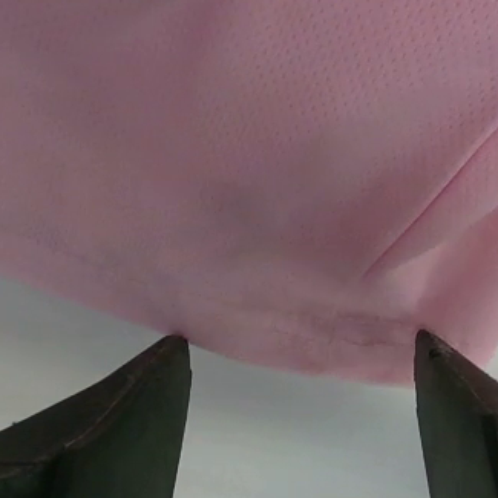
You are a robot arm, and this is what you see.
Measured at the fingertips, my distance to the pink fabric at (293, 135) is 6cm.
